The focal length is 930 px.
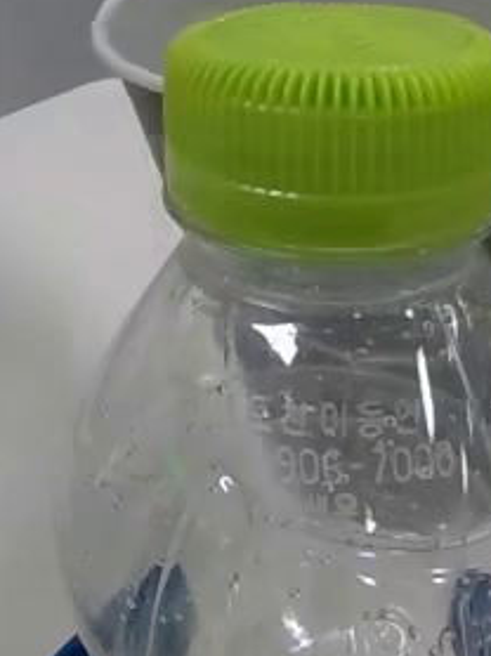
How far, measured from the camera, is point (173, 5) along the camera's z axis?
1.319 feet

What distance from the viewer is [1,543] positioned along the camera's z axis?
47.3 centimetres

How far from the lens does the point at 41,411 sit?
1.795 ft

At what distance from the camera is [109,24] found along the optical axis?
0.35m

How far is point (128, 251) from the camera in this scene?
665 mm

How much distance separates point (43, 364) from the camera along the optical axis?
0.58 meters

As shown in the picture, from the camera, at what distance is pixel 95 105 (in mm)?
883
